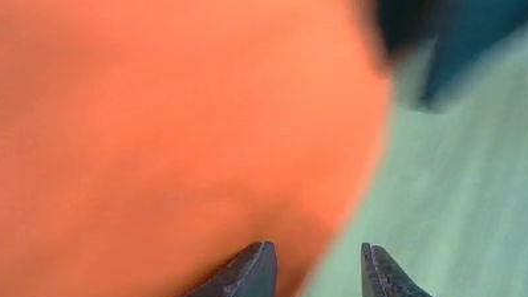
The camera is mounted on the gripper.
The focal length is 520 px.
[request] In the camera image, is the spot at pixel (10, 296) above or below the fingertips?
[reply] Below.
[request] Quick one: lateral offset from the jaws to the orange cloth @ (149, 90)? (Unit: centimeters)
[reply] Left by 4.5 centimeters.
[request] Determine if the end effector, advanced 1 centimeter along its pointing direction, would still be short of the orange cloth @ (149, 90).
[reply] Yes.
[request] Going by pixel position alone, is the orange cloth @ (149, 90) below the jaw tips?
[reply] No.
